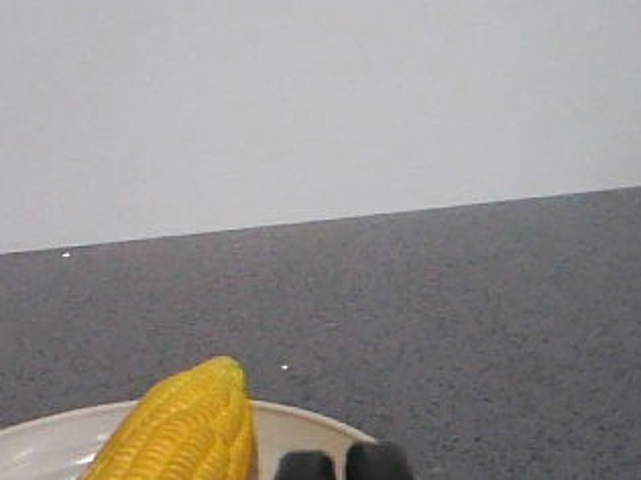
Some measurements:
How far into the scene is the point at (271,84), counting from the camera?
about 62.7 cm
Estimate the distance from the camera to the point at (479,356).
about 40.7 cm
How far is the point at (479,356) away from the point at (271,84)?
about 28.0 cm
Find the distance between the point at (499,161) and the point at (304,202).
about 12.9 cm
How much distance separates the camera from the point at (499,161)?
about 64.9 cm
